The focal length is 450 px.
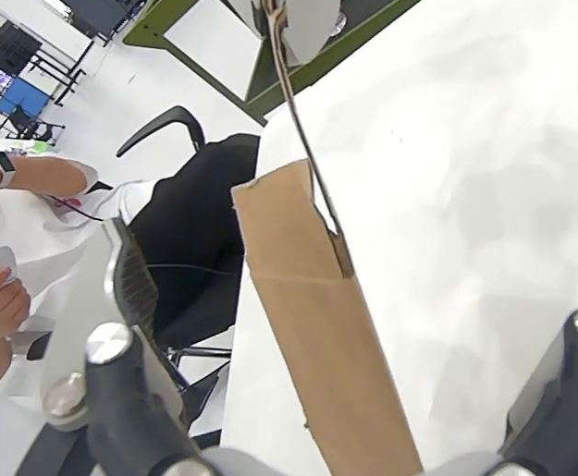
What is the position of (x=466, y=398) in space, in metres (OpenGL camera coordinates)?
(0.118, -0.108, -0.287)

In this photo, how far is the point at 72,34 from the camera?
14.580 ft

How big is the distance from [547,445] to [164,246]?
2.461ft

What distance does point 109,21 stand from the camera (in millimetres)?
4174

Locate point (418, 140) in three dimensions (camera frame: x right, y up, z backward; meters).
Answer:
(0.129, 0.100, -0.421)

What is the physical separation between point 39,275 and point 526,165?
826 mm

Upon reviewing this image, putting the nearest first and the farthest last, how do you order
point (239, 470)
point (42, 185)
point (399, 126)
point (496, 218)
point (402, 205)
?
1. point (239, 470)
2. point (496, 218)
3. point (402, 205)
4. point (399, 126)
5. point (42, 185)

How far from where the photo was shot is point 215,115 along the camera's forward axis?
7.294ft

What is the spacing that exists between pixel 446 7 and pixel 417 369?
0.409 meters

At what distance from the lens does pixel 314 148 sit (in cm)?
56.2

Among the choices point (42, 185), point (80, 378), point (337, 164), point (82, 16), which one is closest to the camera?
point (80, 378)

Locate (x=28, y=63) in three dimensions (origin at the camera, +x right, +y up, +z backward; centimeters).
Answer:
(-243.8, 164.8, -435.9)

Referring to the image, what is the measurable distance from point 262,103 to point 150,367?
3.310 ft

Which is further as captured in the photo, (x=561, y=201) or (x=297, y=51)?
(x=561, y=201)

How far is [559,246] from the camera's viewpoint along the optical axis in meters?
0.273

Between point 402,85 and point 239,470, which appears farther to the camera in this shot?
point 402,85

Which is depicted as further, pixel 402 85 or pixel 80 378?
pixel 402 85

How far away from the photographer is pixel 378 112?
490 mm

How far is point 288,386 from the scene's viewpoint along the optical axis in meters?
0.429

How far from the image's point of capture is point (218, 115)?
2.219 meters

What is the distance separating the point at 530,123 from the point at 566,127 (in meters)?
0.033

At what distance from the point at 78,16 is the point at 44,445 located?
495.1 cm

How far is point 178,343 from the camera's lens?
88.5 cm
